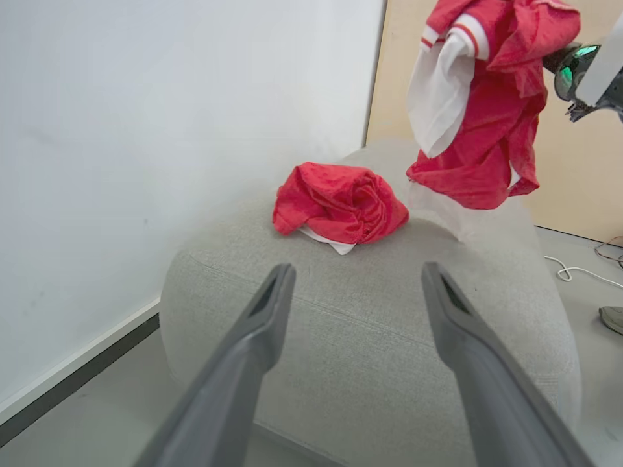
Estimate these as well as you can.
In the depth comparison of the spot at (284, 168) and the spot at (38, 240), the closer one is the spot at (38, 240).
The spot at (318, 130) sits 1180 millimetres from the camera.
The z-distance from the camera to the spot at (140, 427) is 549 millimetres.
Of the spot at (594, 361) and the spot at (532, 311), the one with the larger depth is the spot at (594, 361).
The distance between the lens and the spot at (329, 192) is 413 millimetres.
